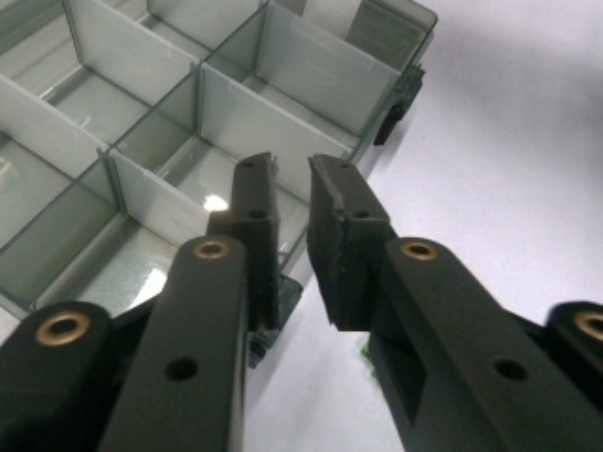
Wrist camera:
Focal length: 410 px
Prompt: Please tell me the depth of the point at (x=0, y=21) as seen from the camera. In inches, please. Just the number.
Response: 5.2

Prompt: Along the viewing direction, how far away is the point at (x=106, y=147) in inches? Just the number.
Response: 4.7

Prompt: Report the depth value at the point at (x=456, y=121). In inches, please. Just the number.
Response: 9.0

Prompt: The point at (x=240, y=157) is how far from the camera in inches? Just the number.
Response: 6.8

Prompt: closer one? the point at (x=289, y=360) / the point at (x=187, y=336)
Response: point at (x=187, y=336)

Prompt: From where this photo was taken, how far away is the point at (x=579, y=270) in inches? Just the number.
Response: 8.0

